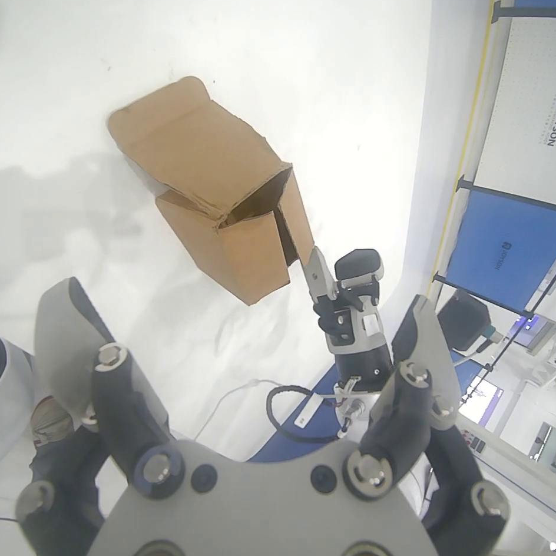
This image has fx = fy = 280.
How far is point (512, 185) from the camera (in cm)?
250.4
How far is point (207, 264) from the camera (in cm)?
22.9
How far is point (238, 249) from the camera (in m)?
0.186
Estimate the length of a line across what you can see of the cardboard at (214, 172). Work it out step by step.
True size ~ 16.4 cm
Edges: (160, 90), (288, 282)
Apparent size = sqrt((288 - 160)**2 + (282 - 90)**2) = 231 px
